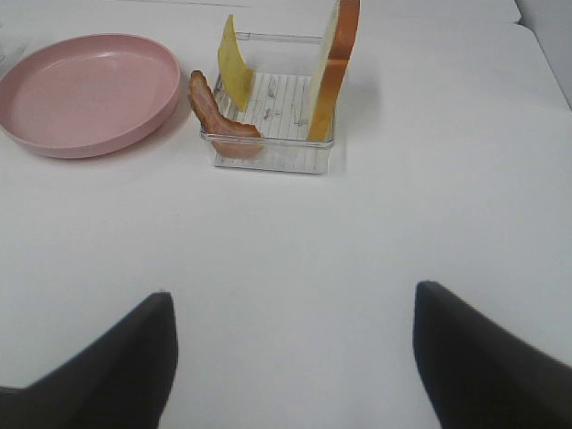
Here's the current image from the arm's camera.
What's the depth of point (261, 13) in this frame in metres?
0.668m
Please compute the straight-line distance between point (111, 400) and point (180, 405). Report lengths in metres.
0.278m
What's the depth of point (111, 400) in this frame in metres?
0.081m
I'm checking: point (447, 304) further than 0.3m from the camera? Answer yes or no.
no
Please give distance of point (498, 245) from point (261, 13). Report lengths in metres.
0.468m
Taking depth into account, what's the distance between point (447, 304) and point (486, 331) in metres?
0.012m
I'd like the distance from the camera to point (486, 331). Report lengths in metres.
0.092m
